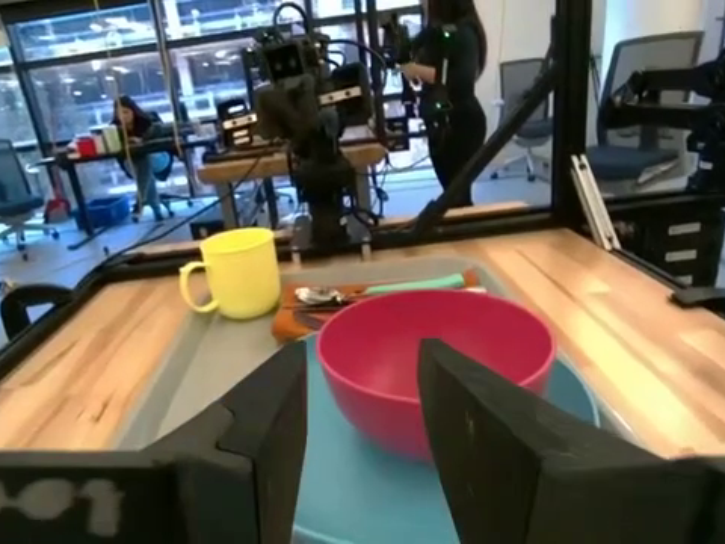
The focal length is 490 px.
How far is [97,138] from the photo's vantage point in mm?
4050

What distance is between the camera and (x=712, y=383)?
390 mm

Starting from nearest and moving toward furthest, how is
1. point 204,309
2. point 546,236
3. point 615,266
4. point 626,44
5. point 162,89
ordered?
point 204,309 < point 615,266 < point 546,236 < point 626,44 < point 162,89

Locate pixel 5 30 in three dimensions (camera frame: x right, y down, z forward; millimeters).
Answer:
(-3202, -2165, 4113)

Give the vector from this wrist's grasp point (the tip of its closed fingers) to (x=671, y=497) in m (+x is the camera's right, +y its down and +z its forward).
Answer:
(0.025, -0.001, -0.067)

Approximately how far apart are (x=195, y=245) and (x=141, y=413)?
0.494 metres

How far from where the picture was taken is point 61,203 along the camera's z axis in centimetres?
455.5

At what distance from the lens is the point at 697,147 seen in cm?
79.2

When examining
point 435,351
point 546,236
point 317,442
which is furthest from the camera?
point 546,236

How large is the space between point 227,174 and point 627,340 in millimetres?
1764

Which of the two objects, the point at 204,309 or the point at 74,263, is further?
the point at 74,263

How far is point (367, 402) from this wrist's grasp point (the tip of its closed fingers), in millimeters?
182

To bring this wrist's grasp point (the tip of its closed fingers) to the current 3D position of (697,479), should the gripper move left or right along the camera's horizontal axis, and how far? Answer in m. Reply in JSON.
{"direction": "right", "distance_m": 0.025}

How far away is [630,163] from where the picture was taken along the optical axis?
2.853 m

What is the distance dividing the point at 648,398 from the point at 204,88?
463.8 cm

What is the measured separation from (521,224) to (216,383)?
0.534m

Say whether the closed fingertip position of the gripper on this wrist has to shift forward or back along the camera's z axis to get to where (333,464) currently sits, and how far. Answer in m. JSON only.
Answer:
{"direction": "forward", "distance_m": 0.219}

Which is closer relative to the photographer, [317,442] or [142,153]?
[317,442]

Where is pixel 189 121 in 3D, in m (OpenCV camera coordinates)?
(-1.588, -1.379, 4.373)

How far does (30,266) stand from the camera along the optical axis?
3.887 meters

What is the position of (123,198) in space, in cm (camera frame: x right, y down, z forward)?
(-229.9, -70.4, 451.7)

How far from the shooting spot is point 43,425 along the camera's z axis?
407 millimetres

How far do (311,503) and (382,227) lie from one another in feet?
1.842

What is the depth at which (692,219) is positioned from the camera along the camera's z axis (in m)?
0.779

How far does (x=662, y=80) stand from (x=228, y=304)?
2.486ft

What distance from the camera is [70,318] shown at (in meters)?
0.629

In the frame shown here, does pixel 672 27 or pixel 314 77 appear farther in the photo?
pixel 672 27
